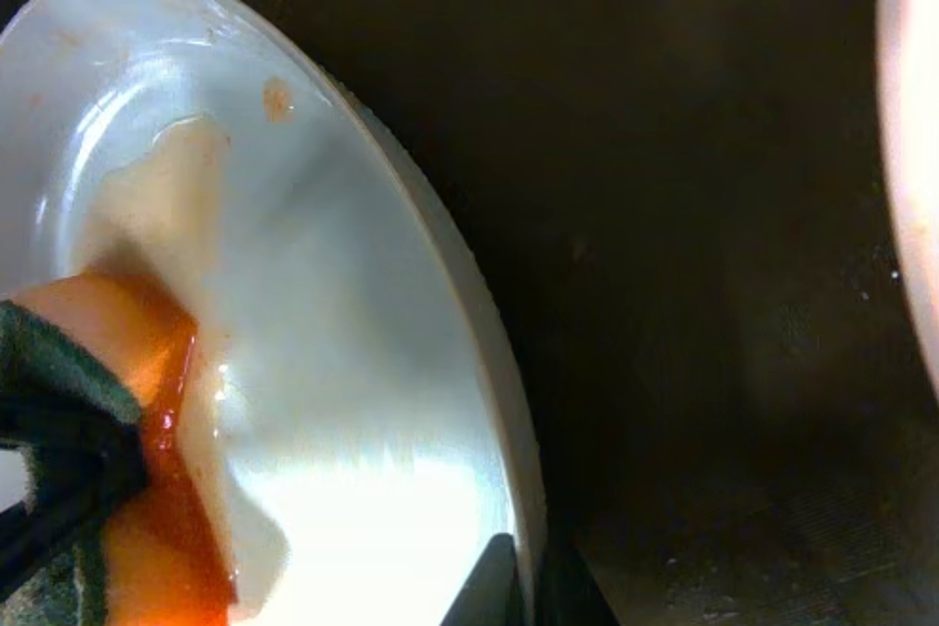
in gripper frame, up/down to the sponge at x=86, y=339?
0.4 inches up
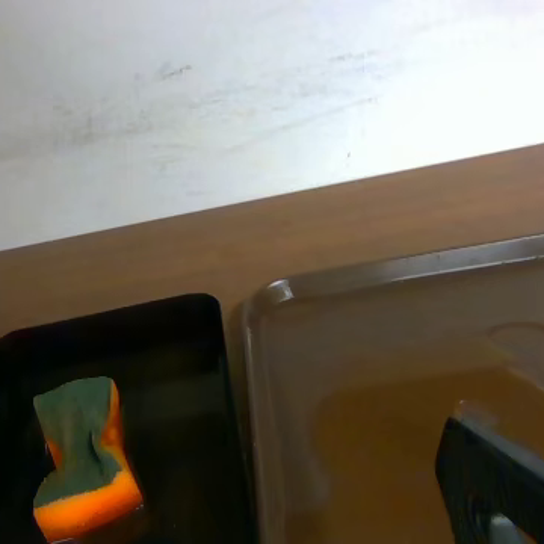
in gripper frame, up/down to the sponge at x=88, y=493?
5.8 inches down
